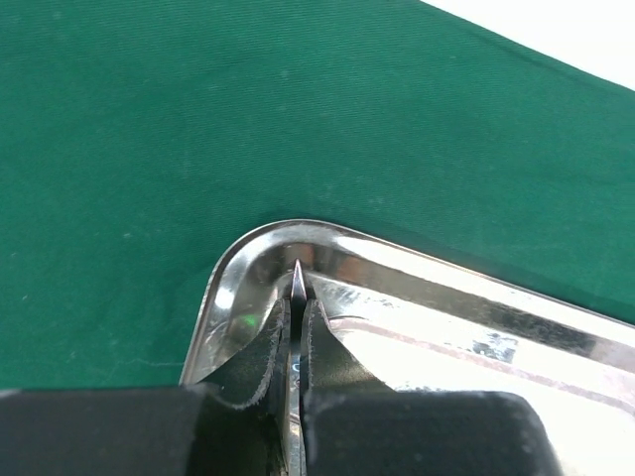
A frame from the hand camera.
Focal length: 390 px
Input: How far is the slim pointed instrument @ <297, 281> from me, looking through this camera?
Output: about 5.6 inches
Input: What's the range from the camera to point <79, 450>?
Output: about 1.2 inches
Input: What's the camera depth reading for point <528, 392>?
Output: about 6.5 inches
Input: How far back from point <273, 400> is point <199, 364> along the optical axis?
Output: about 3.6 inches
Input: the depth at point <157, 226>?
Output: about 5.6 inches
Input: Estimate the distance between the camera and point <453, 413>.
Output: about 1.3 inches
